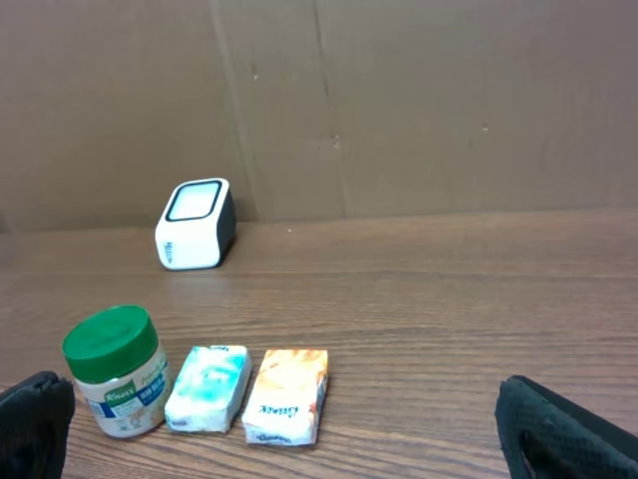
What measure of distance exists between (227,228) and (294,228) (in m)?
0.103

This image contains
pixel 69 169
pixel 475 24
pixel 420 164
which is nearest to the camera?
pixel 475 24

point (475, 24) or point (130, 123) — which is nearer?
point (475, 24)

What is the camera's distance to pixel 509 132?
1.809 feet

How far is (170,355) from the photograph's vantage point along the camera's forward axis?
41.8 centimetres

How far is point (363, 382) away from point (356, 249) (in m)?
0.234

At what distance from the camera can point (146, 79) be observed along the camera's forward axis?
0.646m

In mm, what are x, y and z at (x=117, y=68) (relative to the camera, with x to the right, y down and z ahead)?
(-315, -267, 652)

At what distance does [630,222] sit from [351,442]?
431 mm

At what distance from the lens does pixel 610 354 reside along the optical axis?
13.46 inches

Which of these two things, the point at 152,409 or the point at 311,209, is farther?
the point at 311,209

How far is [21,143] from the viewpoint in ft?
2.533

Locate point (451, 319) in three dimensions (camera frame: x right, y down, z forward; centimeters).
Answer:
(12.1, 7.4, 40.7)

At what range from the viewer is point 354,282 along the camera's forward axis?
1.616ft

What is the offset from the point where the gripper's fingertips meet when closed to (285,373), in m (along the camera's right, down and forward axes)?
(-0.020, 0.069, 0.238)

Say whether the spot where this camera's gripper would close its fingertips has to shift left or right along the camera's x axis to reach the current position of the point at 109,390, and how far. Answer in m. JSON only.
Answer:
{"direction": "left", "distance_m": 0.147}

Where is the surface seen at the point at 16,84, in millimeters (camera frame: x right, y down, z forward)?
(-529, -271, 716)

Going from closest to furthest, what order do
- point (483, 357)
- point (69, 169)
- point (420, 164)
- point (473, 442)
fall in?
1. point (473, 442)
2. point (483, 357)
3. point (420, 164)
4. point (69, 169)

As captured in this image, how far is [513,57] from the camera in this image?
0.514 metres

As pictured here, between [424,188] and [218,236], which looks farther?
[424,188]

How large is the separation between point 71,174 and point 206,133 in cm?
31.3

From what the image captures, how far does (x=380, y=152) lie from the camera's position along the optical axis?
1.982 ft

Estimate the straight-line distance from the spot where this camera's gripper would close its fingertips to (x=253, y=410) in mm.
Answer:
231

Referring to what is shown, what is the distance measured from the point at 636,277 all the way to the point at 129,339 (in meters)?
0.456

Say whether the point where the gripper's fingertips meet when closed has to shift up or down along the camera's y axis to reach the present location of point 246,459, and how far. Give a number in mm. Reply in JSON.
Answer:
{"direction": "down", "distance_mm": 121}

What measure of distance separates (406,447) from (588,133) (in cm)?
44.2

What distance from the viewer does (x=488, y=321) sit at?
398 mm
